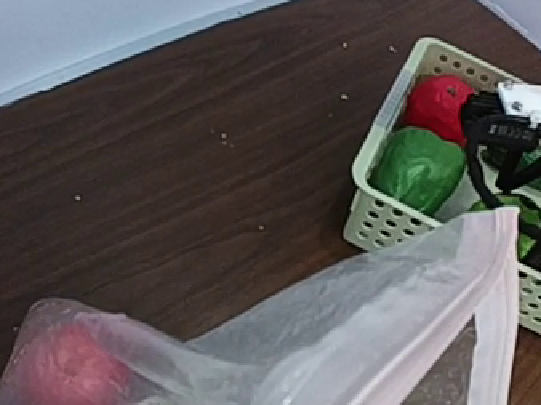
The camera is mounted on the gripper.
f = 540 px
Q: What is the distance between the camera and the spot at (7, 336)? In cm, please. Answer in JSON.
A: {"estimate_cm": 35.6}
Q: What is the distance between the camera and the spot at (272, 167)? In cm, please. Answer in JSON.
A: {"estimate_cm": 47.6}
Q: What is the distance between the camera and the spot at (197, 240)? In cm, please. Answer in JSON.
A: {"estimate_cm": 42.5}
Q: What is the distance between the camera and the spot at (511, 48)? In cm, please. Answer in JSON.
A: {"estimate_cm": 64.6}
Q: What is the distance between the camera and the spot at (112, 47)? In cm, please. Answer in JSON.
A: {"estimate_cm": 54.6}
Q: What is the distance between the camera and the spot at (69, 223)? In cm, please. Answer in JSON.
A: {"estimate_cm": 41.6}
